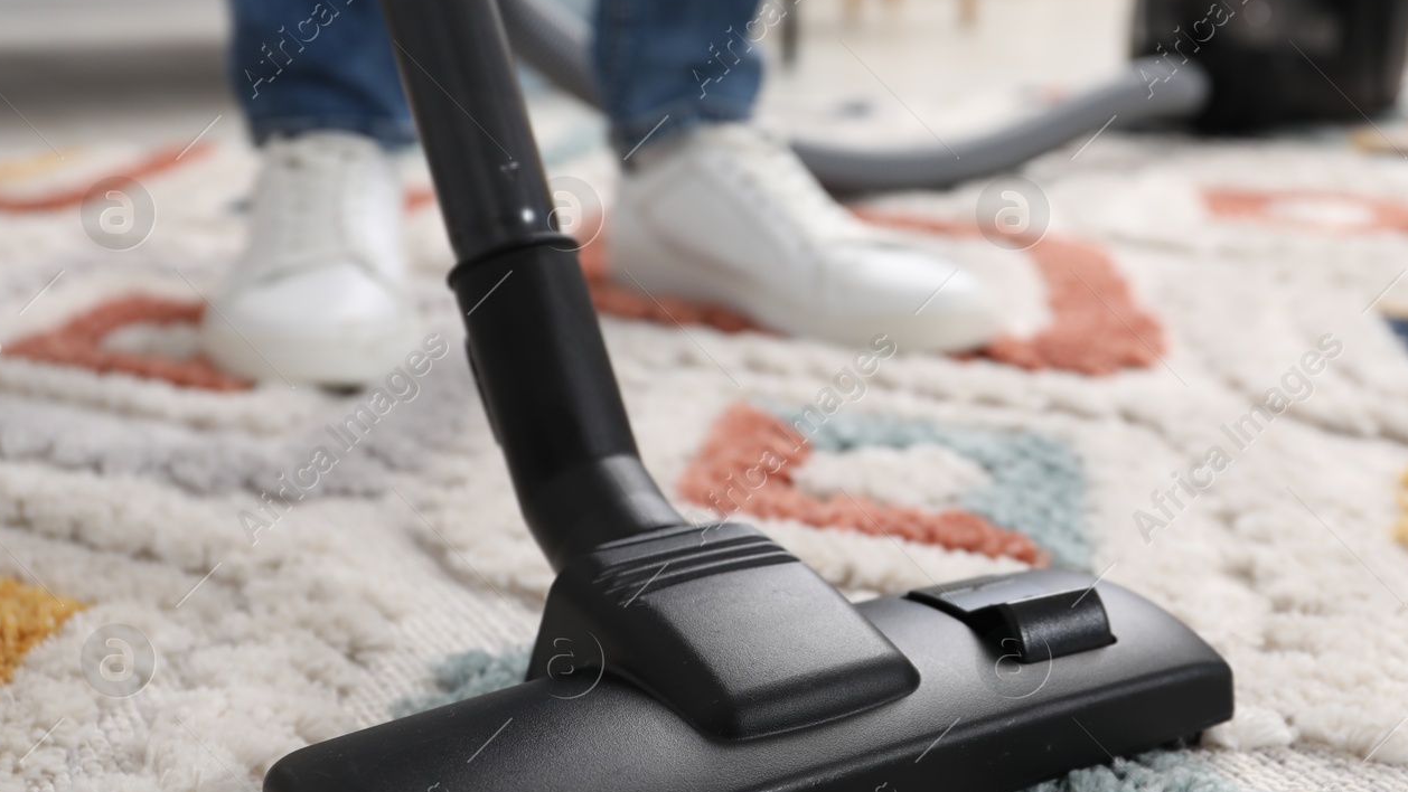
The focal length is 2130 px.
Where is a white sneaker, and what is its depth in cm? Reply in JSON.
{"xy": [786, 250], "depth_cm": 106.2}
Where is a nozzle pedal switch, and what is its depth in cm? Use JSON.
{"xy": [1028, 611], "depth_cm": 67.1}
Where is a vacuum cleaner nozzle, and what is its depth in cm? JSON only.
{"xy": [692, 790], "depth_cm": 61.5}
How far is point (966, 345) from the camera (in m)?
1.04
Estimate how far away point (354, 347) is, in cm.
97.1
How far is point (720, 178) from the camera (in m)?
1.09
